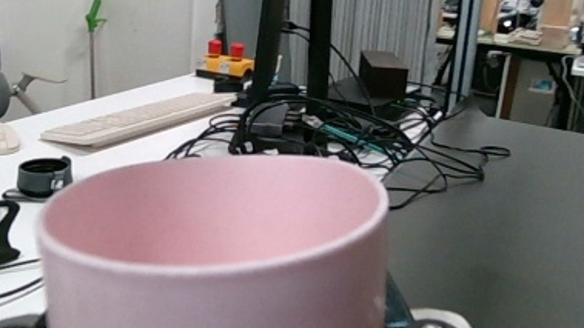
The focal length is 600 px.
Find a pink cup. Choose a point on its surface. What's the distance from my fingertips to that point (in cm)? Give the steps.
Where the fingertips would meet: at (238, 301), depth ≈ 16.4 cm
Pink cup: at (214, 285), depth ≈ 9.0 cm
Ahead = object depth - fingertip depth = 9.0 - 16.4 = -7.4 cm
Right of the fingertips ≈ 0.1 cm
Down from the fingertips ≈ -3.0 cm
Straight-line distance = sqrt(ahead^2 + right^2 + down^2) = sqrt((-7.4)^2 + 0.1^2 + (-3.0)^2) = 8.0 cm
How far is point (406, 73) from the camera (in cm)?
131.8
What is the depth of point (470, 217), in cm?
84.4
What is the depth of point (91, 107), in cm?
130.4
